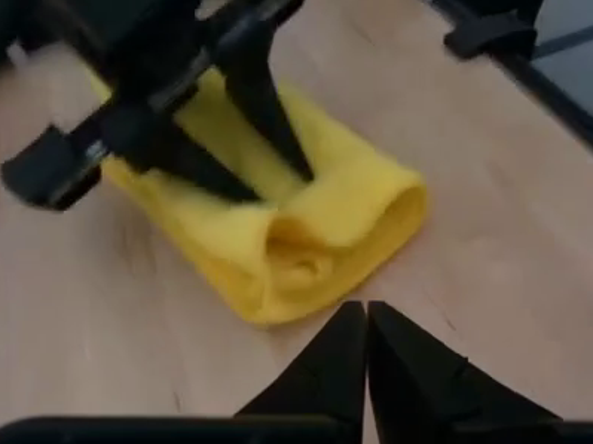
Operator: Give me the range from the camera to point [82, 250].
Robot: That's 267mm.
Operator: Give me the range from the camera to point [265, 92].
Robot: That's 243mm.
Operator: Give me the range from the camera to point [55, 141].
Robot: That's 219mm.
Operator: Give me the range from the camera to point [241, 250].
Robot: That's 203mm.
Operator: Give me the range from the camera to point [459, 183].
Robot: That's 256mm.
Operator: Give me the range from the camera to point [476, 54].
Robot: That's 318mm.
